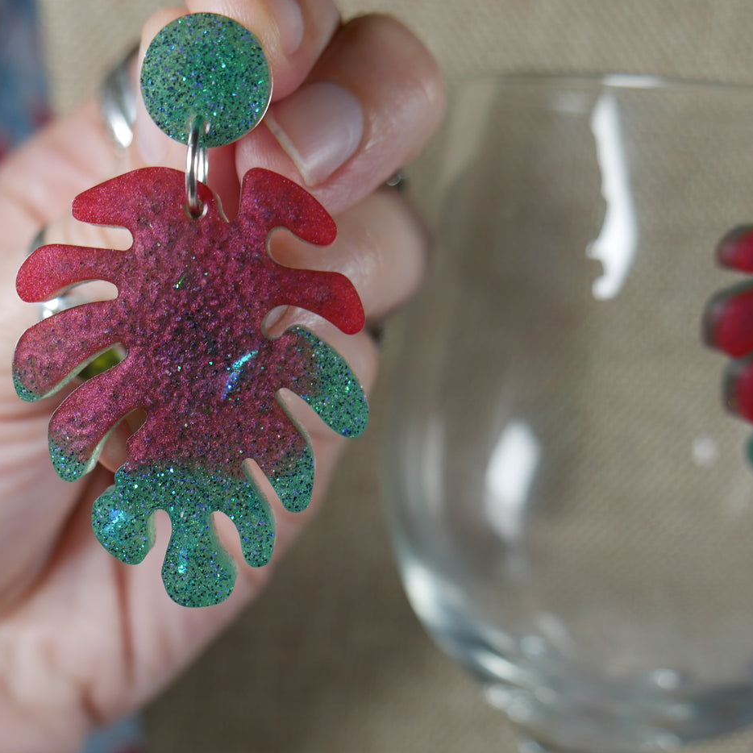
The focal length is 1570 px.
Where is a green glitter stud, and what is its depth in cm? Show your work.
Position in the image: (205, 78)
Edges: (154, 36), (258, 122)
Size in pixels = √((258 − 154)² + (122 − 36)²) = 135 px
Real size ≈ 1.5 cm
Depth = focal length × real size / size in pixels = 1570 × 1.5 / 135 = 17.4 cm
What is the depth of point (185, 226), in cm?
18.4
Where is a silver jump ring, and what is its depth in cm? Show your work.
Position in the image: (195, 165)
Edges: (193, 217), (197, 114)
Size in pixels = √((197 − 193)² + (217 − 114)²) = 103 px
Real size ≈ 1.2 cm
Depth = focal length × real size / size in pixels = 1570 × 1.2 / 103 = 18.3 cm
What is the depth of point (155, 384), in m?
0.186
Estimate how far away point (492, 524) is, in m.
0.257
